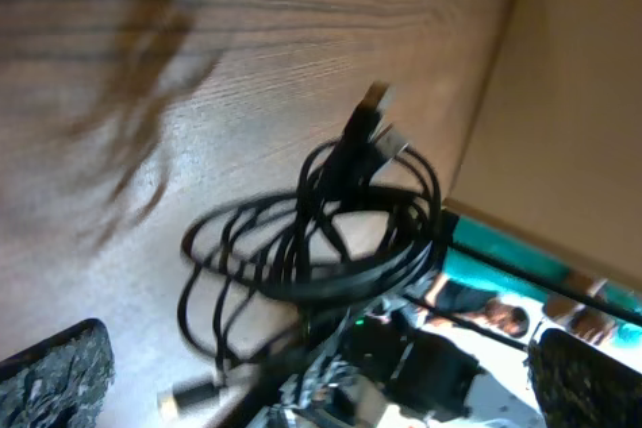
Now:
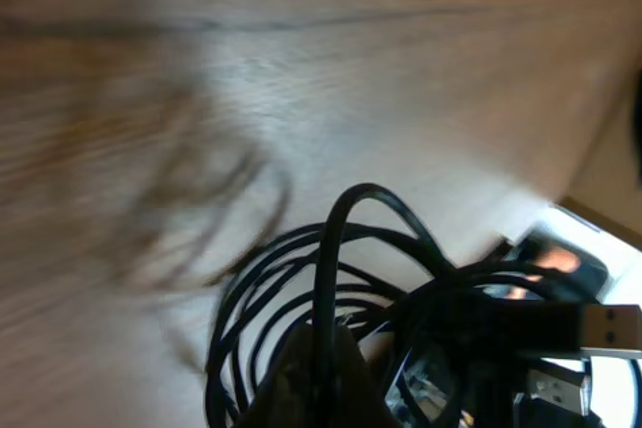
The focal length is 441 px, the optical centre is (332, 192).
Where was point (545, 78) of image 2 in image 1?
[401, 93]
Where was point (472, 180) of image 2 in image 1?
hidden
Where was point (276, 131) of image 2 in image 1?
[190, 130]
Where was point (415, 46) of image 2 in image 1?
[287, 68]
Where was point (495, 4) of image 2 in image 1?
[345, 37]
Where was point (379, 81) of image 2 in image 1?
[263, 94]
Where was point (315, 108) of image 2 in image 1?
[217, 113]
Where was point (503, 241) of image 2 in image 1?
hidden
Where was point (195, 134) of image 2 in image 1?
[132, 130]
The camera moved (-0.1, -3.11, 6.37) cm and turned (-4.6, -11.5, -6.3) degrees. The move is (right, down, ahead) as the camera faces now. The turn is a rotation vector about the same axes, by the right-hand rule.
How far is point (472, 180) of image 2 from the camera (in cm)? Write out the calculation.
In image 1: hidden, so can't triangulate
Estimated depth ≈ 34.3 cm
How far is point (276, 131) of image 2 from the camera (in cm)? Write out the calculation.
In image 1: (190, 130)
Lens distortion: small
Corrected for the turn = (190, 130) rotated by (4.6, 11.5, 6.3) degrees = (291, 87)
Disparity in y = 87 − 131 = -44 px
Pixels from centre = 87 − 192 = -105 px
Depth = (focal length × move down − pixels from centre × move ahead) / disparity = (441 × (-3.11) − (-105) × 6.37) / (-44) = (-1371.51 − (-668.85)) / (-44) = -702.66 / (-44) = 16.0 cm
